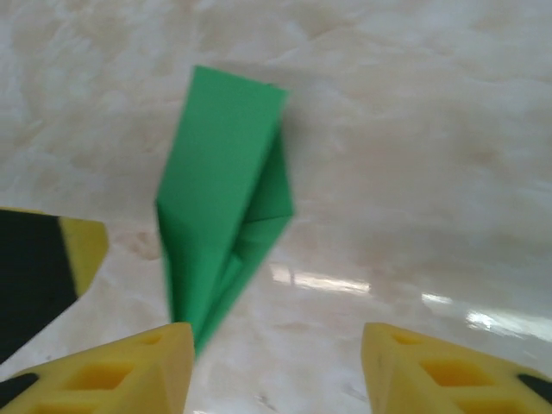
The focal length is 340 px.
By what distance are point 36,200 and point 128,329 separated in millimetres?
146

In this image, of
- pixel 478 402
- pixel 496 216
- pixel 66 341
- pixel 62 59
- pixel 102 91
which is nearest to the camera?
pixel 478 402

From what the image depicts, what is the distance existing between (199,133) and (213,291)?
106 mm

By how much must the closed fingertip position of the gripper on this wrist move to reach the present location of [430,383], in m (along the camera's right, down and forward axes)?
(0.027, -0.004, -0.033)

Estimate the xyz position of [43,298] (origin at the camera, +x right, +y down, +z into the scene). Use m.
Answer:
(-0.082, 0.031, 0.118)

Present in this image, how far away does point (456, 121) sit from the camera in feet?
0.67

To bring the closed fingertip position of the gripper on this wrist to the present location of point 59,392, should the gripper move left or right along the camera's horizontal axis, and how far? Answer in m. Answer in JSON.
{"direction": "left", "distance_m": 0.038}

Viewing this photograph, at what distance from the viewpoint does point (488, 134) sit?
0.20 meters

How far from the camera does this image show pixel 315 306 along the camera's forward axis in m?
0.20

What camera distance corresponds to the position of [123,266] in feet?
0.82

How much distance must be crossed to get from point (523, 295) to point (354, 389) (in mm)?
103

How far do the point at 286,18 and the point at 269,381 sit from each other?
0.25 metres

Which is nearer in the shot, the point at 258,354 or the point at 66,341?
the point at 258,354

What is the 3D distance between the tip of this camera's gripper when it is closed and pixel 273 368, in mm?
127

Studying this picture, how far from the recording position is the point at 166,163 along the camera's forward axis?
24.4cm

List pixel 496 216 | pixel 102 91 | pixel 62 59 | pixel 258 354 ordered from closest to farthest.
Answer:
pixel 496 216
pixel 258 354
pixel 102 91
pixel 62 59

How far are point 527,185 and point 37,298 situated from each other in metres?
0.24

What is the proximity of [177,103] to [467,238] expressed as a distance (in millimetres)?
224

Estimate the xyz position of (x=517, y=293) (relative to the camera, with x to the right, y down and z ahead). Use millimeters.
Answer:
(127, 44, 177)

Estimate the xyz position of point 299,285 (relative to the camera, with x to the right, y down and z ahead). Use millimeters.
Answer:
(15, 46, 211)

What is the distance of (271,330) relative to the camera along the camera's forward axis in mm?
210

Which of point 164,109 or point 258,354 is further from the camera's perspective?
point 164,109

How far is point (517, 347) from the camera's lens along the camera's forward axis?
0.17 meters

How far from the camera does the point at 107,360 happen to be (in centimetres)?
7.0

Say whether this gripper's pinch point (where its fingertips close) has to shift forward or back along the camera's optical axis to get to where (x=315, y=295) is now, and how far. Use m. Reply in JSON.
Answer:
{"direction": "forward", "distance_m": 0.113}

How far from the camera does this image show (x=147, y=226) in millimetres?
251
